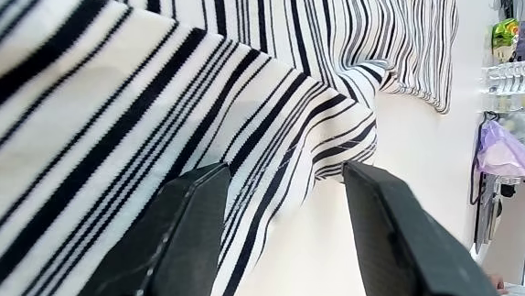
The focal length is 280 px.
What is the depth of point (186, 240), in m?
0.067
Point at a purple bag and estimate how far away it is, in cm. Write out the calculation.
Pixel: (503, 156)
Endpoints: (503, 176), (509, 131)
Size in pixels = √((509 - 503)² + (176 - 131)²) = 45 px
Real size ≈ 9.8 cm
Distance = focal length · real size / size in pixels = 280 · 9.8 / 45 = 61.0 cm
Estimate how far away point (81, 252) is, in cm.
7.0
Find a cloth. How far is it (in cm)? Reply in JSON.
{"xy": [169, 46], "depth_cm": 7.8}
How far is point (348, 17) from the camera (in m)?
0.141
